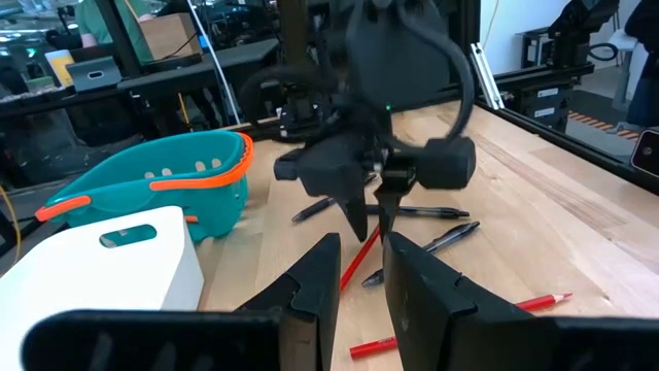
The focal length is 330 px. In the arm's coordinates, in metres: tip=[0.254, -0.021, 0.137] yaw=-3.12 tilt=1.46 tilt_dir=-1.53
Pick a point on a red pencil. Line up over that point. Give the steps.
Red pencil: pixel (358, 257)
Where the gripper would land: below the image
Offset right in the image ≈ -0.010 m
Offset up in the image ≈ 0.187 m
Image right, in the arm's axes = (cos(yaw), sin(yaw)) = (cos(-3.12), sin(-3.12)) = (-1.000, -0.022)
Image up, in the arm's axes = (-sin(yaw), cos(yaw)) = (0.022, -1.000)
Move = offset right · image right + offset up · image up = -0.010 · (-1.000, -0.022) + 0.187 · (0.022, -1.000) = (0.014, -0.187) m
Goal = tip + move = (0.254, -0.021) + (0.014, -0.187) = (0.268, -0.208) m
Distance to move = √(0.014² + (-0.187)²) = 0.188 m
Already lined up (within 0.02 m)? 0.188 ≥ 0.02, so no
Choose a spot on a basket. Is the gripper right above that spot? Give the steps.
Basket: pixel (154, 191)
Where the gripper would land: below the image
Offset right in the image ≈ -0.213 m
Offset up in the image ≈ 0.226 m
Image right, in the arm's axes = (cos(yaw), sin(yaw)) = (cos(-3.12), sin(-3.12)) = (-1.000, -0.022)
Image up, in the arm's axes = (-sin(yaw), cos(yaw)) = (0.022, -1.000)
Move = offset right · image right + offset up · image up = -0.213 · (-1.000, -0.022) + 0.226 · (0.022, -1.000) = (0.218, -0.221) m
Goal = tip + move = (0.254, -0.021) + (0.218, -0.221) = (0.472, -0.242) m
Distance to move = √(0.218² + (-0.221)²) = 0.310 m
Lined up (within 0.02 m)? 0.310 ≥ 0.02, so no
